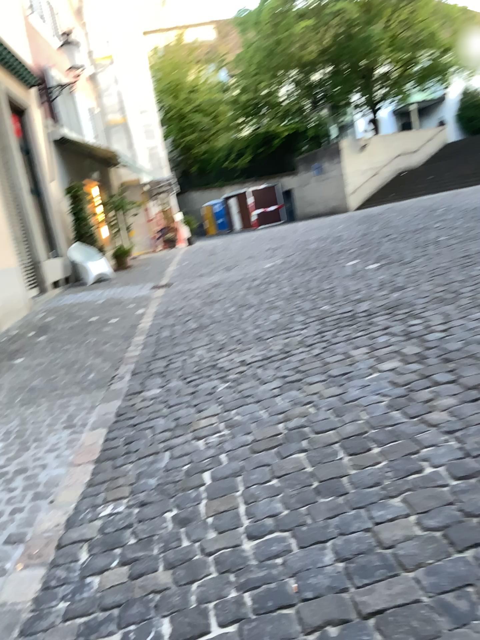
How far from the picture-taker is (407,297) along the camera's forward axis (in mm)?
4531

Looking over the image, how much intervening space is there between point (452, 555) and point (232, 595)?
0.71 metres

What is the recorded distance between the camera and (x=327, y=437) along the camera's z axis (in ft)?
8.43

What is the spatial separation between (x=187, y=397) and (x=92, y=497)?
1.08 metres

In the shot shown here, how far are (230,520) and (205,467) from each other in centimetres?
47

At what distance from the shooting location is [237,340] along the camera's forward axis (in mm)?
4551

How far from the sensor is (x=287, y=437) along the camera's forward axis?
2.66 m

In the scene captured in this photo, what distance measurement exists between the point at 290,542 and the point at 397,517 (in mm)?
394

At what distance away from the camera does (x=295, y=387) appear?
10.6 feet

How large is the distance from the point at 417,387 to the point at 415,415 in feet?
0.99

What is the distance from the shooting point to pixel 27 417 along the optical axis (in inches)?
146

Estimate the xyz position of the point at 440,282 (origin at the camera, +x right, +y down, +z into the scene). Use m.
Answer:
(1.77, -0.27, 4.70)

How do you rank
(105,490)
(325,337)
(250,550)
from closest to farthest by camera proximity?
(250,550) < (105,490) < (325,337)

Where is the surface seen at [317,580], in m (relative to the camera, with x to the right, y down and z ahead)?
(0.25, 0.85, 1.71)

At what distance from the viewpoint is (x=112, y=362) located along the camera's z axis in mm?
4680

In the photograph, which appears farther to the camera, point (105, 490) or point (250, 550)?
point (105, 490)

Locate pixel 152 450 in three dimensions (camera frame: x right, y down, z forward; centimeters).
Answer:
(-47, 74, 288)

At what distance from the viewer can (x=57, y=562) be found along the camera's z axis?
6.98ft

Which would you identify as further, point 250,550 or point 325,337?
point 325,337

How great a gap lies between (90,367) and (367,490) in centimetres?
311

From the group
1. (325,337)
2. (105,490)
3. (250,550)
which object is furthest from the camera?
(325,337)

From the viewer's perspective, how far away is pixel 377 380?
306 cm
